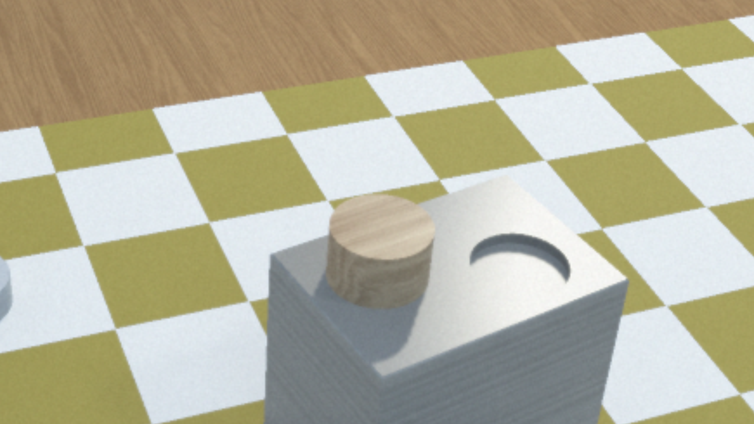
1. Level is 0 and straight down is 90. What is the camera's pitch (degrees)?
37 deg.
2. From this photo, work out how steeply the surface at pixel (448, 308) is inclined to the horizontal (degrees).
0 deg.
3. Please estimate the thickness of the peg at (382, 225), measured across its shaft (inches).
1.1 inches.
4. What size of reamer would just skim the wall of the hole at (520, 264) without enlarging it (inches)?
1.1 inches.
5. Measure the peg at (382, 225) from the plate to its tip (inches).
0.6 inches.
